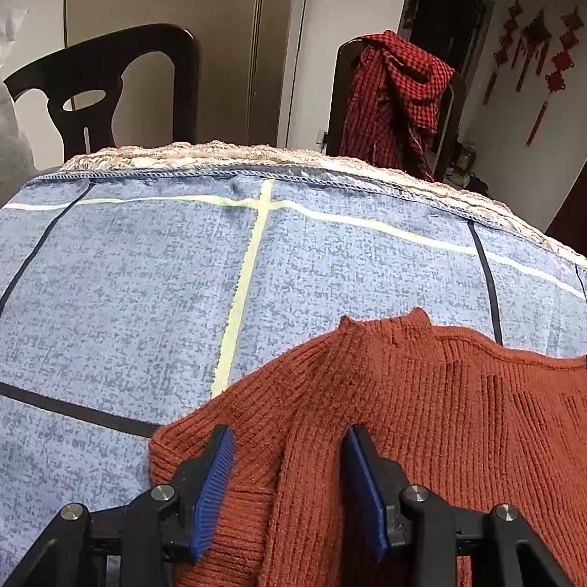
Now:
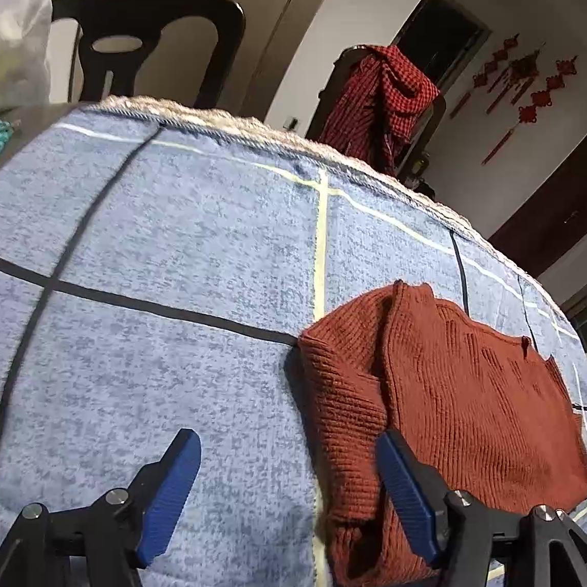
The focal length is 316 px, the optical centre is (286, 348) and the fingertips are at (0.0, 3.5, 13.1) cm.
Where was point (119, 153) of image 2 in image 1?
[42, 225]
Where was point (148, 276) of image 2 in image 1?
[38, 363]
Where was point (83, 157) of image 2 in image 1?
[13, 238]
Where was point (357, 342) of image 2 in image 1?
[264, 430]
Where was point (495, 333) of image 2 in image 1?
[545, 361]
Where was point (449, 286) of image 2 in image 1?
[468, 302]
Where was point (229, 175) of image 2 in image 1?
[140, 221]
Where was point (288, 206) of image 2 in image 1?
[210, 240]
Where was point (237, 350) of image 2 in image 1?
[99, 448]
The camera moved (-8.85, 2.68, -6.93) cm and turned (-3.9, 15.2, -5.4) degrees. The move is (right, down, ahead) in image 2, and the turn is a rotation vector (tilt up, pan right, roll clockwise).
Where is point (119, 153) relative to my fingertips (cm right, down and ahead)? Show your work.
Match in image 1: (42, 225)
Lens distortion: too large to triangulate
Depth ≈ 18.7 cm
Right of the camera ≈ -13.0 cm
Down from the camera ≈ -15.3 cm
Offset = (right, down, depth) − fingertips = (-13.0, -15.3, 18.7) − (0.0, 3.5, 13.1) = (-13.0, -18.8, 5.6) cm
Between the fingers? no
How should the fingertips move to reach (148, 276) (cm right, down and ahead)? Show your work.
Match in image 1: (38, 363)
Lens distortion: too large to triangulate
Depth ≈ 16.1 cm
Right of the camera ≈ -7.6 cm
Down from the camera ≈ -4.0 cm
Offset = (right, down, depth) − fingertips = (-7.6, -4.0, 16.1) − (0.0, 3.5, 13.1) = (-7.6, -7.5, 3.0) cm
Between the fingers? no
